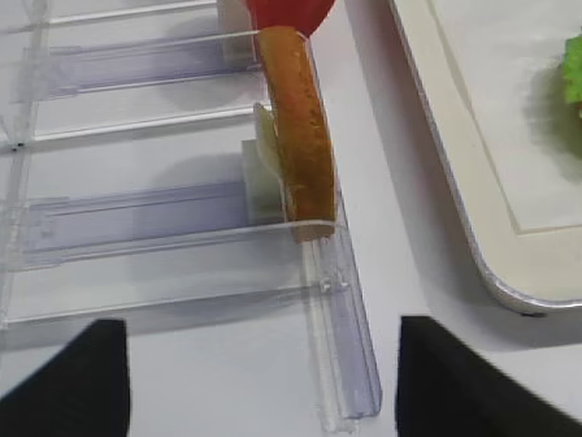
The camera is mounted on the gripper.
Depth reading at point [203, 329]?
Looks like 303 mm.
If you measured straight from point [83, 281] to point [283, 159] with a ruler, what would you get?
Somewhere around 131 mm.
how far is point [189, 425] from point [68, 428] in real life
201 mm
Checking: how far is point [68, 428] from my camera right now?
Roughly 87 mm.
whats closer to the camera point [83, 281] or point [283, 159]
Looks like point [283, 159].
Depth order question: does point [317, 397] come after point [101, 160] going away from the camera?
nope
